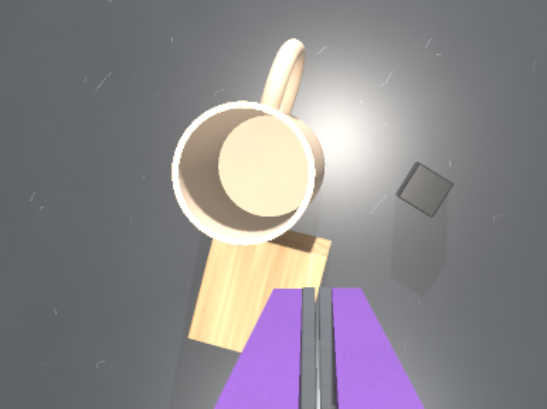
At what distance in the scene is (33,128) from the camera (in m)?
0.42

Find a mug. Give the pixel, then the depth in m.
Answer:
(251, 162), 0.402 m

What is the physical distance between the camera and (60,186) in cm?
42.1

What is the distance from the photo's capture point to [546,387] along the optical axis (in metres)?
0.40

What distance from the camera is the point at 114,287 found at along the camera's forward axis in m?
0.42

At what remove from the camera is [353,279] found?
405mm

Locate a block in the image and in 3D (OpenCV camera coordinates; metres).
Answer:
(424,188), at (0.083, -0.009, 0.373)

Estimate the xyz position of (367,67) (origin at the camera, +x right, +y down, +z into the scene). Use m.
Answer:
(0.055, -0.080, 0.392)

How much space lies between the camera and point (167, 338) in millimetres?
422

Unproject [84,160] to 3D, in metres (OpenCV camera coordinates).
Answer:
(-0.113, -0.027, 0.418)

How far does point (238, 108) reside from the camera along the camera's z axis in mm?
310

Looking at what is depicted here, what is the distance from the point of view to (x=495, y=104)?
0.39 metres

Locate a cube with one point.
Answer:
(251, 283)
